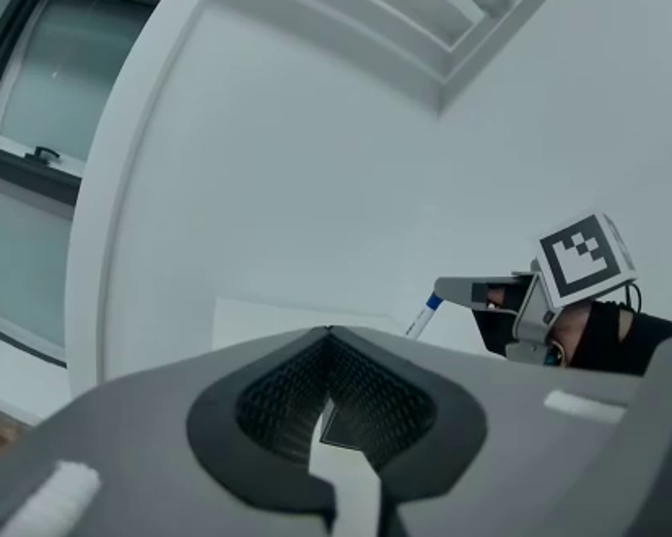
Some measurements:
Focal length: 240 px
[INFO] camera depth of pixel column 152, row 248 (inches): 23.3
[INFO] d(pixel column 433, row 192, pixel column 152, row 248) (inches): 36.5
[INFO] pixel column 451, row 306 camera distance (inches): 27.7
[INFO] pixel column 316, row 192 depth from viewpoint (inches): 28.6
[INFO] pixel column 544, row 142 range from camera (inches): 18.7
[INFO] pixel column 544, row 142 / pixel column 316, row 192 distance (inches): 26.4
[INFO] depth at pixel column 433, row 192 (inches): 32.5
[INFO] distance from camera to pixel column 150, row 228 (inches): 22.6
